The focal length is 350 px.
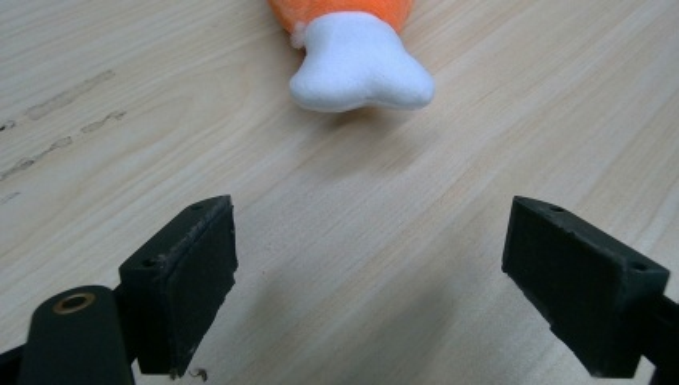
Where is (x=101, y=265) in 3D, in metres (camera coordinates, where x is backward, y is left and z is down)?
(-0.122, 0.084, 0.026)

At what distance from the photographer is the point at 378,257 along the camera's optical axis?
0.12 meters

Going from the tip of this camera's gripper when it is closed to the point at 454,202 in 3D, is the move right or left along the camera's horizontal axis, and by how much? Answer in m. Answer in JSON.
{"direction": "right", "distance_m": 0.035}

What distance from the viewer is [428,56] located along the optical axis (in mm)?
171

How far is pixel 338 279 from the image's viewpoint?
12.1cm

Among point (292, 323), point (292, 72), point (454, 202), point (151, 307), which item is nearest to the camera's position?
point (151, 307)

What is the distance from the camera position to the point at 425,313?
0.12 m

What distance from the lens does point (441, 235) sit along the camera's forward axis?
12.9cm

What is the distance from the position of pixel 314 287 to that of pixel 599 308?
8.0 cm

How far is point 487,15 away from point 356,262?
155mm

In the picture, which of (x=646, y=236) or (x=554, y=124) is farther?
(x=554, y=124)

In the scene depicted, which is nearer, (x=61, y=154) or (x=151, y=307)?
(x=151, y=307)

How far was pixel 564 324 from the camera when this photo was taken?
0.246 ft

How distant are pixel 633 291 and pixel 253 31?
182mm

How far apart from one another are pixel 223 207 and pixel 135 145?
0.277 ft

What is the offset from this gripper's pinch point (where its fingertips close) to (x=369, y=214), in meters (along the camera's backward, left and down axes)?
(-0.019, -0.002, 0.001)

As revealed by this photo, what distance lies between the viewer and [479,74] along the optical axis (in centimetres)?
16.7

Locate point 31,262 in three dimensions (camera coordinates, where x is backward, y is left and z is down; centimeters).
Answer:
(-12.2, 10.9, 2.5)

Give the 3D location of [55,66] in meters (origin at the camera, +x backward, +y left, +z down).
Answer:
(-0.165, 0.136, -0.060)

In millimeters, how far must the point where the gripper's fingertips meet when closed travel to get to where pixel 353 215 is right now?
19

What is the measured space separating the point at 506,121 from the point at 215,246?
5.28 inches

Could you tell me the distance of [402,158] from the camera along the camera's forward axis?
14.4 cm

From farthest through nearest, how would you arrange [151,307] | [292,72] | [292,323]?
1. [292,72]
2. [292,323]
3. [151,307]

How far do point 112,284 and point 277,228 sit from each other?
0.06 m

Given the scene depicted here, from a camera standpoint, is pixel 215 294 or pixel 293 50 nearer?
pixel 215 294

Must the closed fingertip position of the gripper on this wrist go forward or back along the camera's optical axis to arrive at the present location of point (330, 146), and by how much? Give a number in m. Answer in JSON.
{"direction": "forward", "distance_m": 0.033}

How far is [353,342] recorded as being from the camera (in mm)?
112
